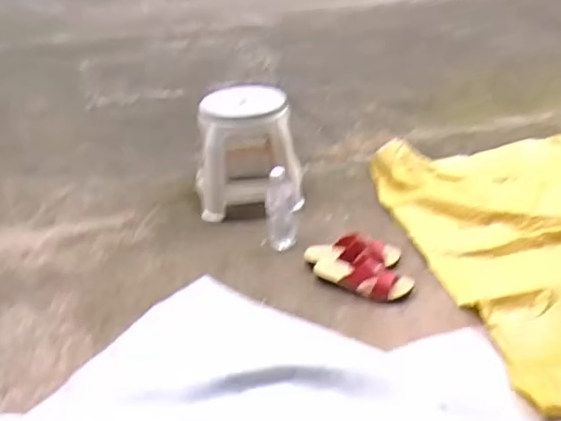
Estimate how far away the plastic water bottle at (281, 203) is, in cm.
146.3
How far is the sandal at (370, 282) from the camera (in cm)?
131.5
